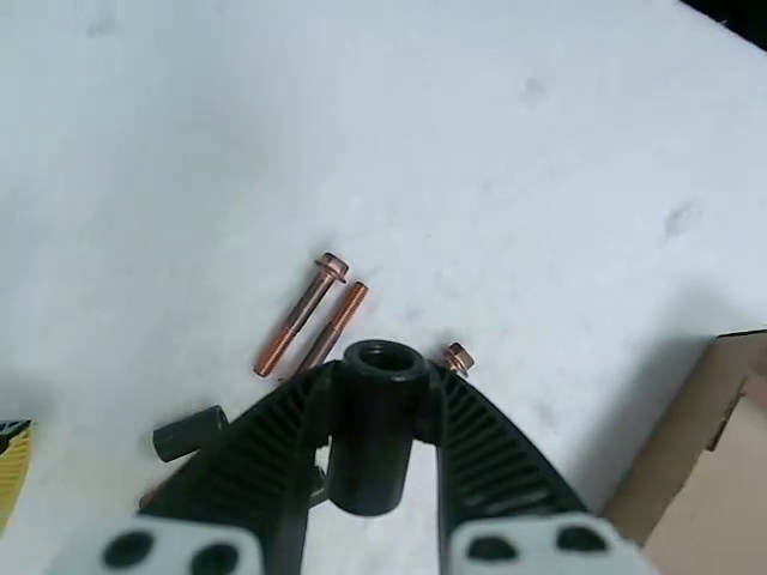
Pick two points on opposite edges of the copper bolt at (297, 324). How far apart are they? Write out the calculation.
Actual size ≈ 6.9 cm
Edge pixels: (268, 375), (338, 258)
Size in pixels = √((338 - 268)² + (375 - 258)²) = 136 px
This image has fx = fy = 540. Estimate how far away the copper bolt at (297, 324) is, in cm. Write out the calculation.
Depth = focal length · actual size / size in pixels = 540 · 6.9 / 136 = 27.4 cm
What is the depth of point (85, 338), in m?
0.28
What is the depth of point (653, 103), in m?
0.31
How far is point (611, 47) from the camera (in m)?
0.31
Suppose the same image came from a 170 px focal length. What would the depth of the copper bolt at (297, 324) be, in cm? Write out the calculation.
Depth = focal length · actual size / size in pixels = 170 · 6.9 / 136 = 8.6 cm
